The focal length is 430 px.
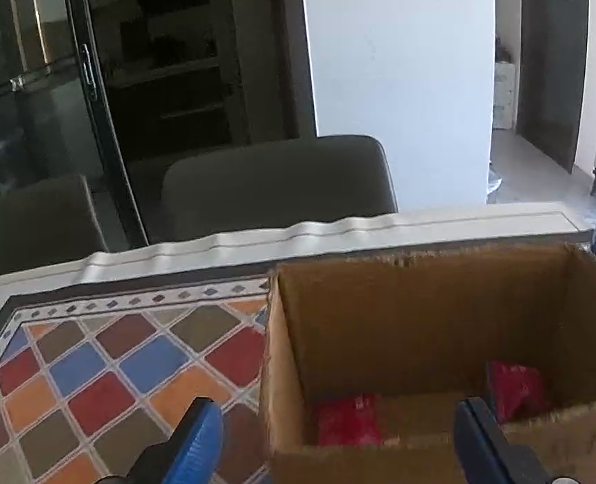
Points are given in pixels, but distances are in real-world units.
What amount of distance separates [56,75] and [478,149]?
5.043 feet

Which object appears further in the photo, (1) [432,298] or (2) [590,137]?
(2) [590,137]

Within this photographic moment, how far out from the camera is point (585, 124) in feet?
7.061

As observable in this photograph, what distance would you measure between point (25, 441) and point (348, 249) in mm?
468

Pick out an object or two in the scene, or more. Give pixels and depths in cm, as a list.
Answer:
- cardboard box (412, 476): 16.5 cm

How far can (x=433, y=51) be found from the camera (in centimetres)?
118.9

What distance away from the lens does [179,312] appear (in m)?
0.503

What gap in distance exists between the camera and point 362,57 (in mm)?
1205

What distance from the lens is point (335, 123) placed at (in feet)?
4.308

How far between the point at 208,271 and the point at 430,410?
1.167ft

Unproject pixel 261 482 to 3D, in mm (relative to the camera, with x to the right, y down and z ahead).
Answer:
(-32, 188, 297)

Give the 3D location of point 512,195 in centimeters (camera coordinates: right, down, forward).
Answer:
(121.6, -29.4, 222.0)

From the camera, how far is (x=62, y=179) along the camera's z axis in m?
0.752

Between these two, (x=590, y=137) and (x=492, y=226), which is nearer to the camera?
(x=492, y=226)

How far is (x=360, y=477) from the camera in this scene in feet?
0.538

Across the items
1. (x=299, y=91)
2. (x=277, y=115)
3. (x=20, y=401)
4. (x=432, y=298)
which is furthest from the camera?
(x=277, y=115)

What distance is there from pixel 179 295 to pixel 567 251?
0.445 metres

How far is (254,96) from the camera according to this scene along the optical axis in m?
1.477
